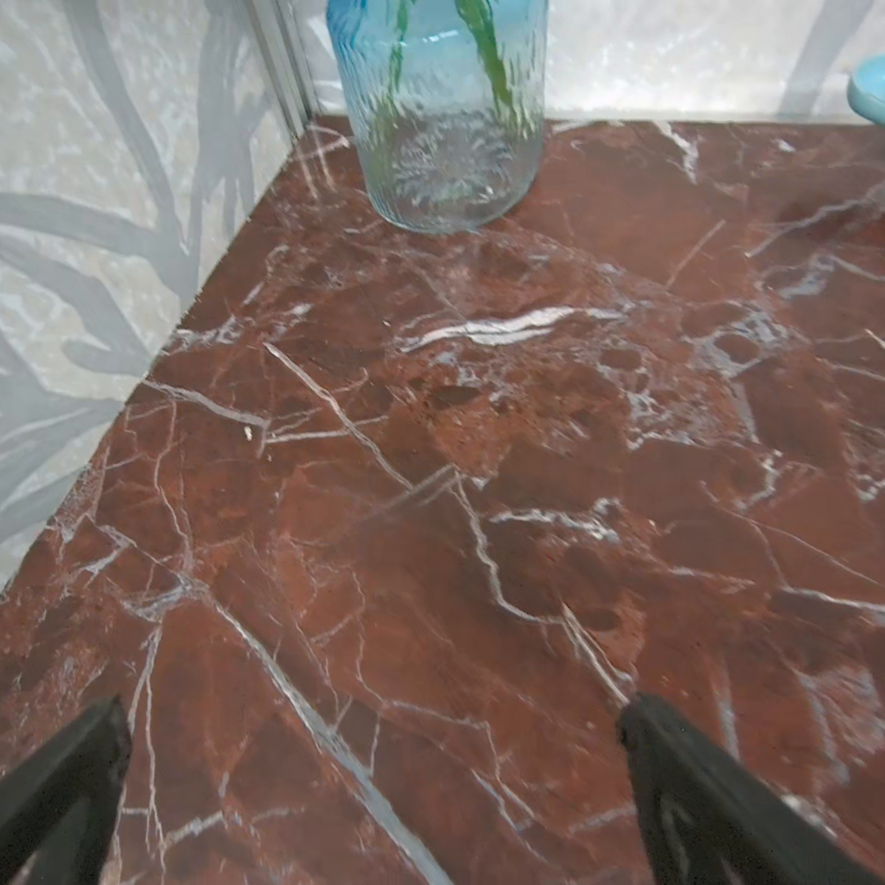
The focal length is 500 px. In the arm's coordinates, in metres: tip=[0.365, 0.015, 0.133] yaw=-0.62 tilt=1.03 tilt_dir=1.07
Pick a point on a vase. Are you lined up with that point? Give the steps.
Vase: at (445, 131)
Spot straight below the gripper: (438, 743)
Error right in the image ~ 0.032 m
Error up in the image ~ 0.294 m
Image right, in the arm's axes = (cos(yaw), sin(yaw)) = (cos(-0.62), sin(-0.62)) = (0.814, -0.581)
Image up, in the arm's axes = (-sin(yaw), cos(yaw)) = (0.581, 0.814)
Move = error right * image right + error up * image up = 0.032 * (0.814, -0.581) + 0.294 * (0.581, 0.814) = (0.197, 0.221) m
New position = tip + move = (0.365, 0.015) + (0.197, 0.221) = (0.562, 0.236) m
Distance to move = sqrt(0.197**2 + 0.221**2) = 0.296 m
Lined up (within 0.02 m)? 0.296 >= 0.02, so no
